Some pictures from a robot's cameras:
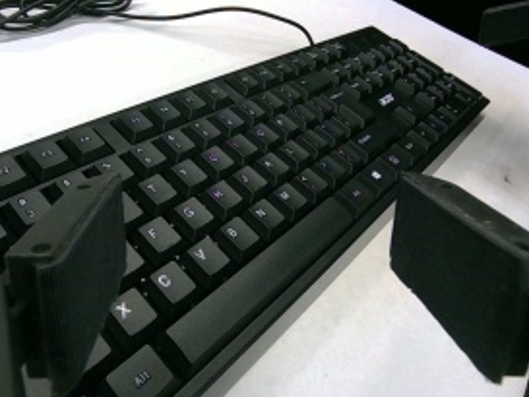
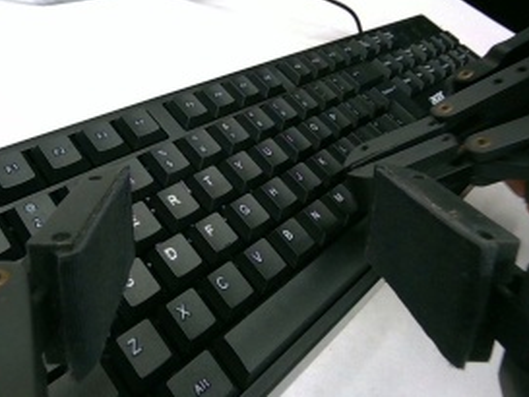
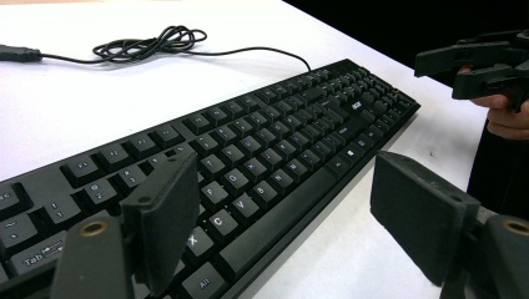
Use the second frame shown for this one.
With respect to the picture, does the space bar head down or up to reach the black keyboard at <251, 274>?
up

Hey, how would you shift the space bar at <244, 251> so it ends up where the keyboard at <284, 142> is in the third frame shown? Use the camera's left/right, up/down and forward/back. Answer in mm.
right by 27 mm, up by 64 mm, forward by 72 mm

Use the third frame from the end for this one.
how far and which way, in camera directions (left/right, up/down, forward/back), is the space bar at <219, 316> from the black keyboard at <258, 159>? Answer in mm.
left by 19 mm, down by 59 mm, back by 63 mm

